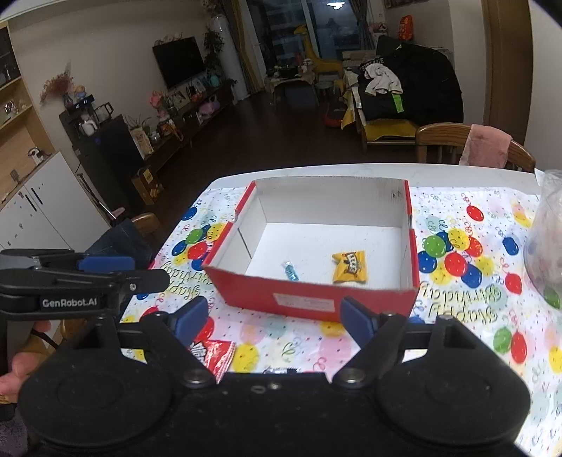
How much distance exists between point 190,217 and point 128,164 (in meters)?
1.973

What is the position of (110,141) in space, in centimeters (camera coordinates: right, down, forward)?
(-145.8, -86.6, 186.7)

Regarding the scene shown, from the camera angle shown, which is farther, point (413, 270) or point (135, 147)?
point (135, 147)

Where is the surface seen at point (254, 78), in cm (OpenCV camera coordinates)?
(-39.9, -297.1, 419.5)

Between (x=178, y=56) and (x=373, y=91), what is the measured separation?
3.035 meters

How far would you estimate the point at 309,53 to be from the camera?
12.082 ft

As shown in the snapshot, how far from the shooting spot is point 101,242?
609 mm

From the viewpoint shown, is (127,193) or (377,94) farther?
(127,193)

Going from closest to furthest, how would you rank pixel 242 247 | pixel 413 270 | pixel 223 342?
pixel 413 270
pixel 223 342
pixel 242 247

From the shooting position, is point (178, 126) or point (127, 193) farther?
point (178, 126)

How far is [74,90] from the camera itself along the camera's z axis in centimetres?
157.3

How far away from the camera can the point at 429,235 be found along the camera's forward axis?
42.3 cm

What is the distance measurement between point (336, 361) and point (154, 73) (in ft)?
12.120

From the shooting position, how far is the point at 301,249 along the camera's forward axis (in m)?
0.479

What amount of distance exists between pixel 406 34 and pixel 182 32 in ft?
10.559

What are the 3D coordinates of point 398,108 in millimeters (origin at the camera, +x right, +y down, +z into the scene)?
(890, -948, 1570)

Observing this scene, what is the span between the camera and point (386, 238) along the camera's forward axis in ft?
1.463

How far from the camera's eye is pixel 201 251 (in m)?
0.539

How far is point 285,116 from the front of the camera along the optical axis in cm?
307.4

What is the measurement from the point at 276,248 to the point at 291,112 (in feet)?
10.228

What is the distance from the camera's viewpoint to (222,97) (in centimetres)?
376.9

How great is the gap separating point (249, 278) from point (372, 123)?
74.47 inches

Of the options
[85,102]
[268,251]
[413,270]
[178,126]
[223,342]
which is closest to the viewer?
[413,270]
